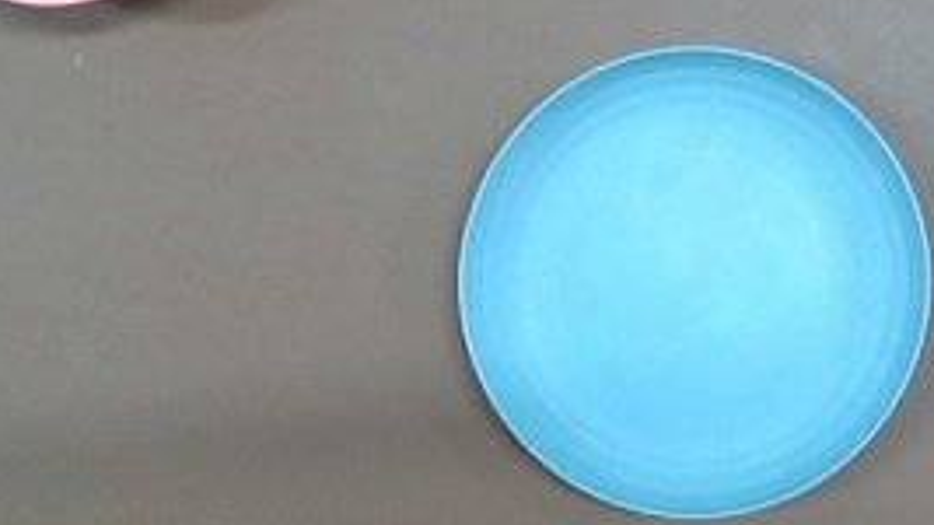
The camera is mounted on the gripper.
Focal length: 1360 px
Give me the width of the blue plate, please. [inches]
8.0
How far does the camera sit from the blue plate? [inches]
23.4
